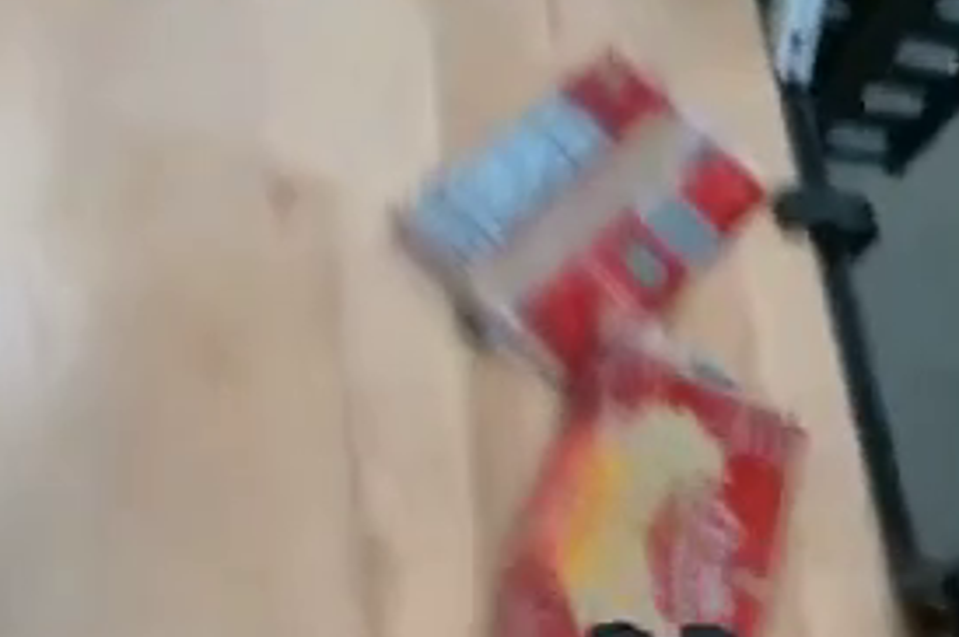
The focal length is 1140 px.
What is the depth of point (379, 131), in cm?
50.4
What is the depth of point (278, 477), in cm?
42.7
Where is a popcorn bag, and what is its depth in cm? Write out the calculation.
Pixel: (568, 225)
Opposite edges: (498, 134), (671, 307)
Apparent size = sqrt((671 - 498)**2 + (307 - 134)**2) = 245 px
Actual size ~ 10.9 cm
Depth = focal length * actual size / apparent size = 1140 * 10.9 / 245 = 50.7 cm
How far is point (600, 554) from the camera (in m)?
0.44
